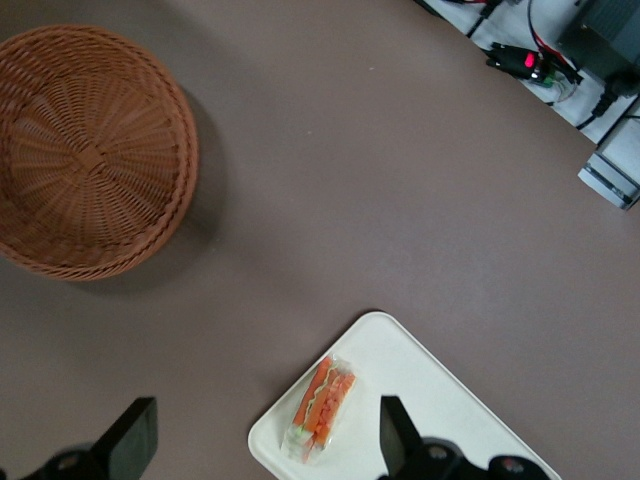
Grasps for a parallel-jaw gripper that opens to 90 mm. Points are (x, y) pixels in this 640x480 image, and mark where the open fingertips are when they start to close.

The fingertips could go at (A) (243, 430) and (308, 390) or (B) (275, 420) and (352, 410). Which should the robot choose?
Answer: B

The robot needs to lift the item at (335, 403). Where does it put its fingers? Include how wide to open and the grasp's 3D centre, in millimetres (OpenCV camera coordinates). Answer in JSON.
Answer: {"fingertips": [[293, 388], [340, 445]], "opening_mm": 85, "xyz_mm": [-6, 195, 438]}

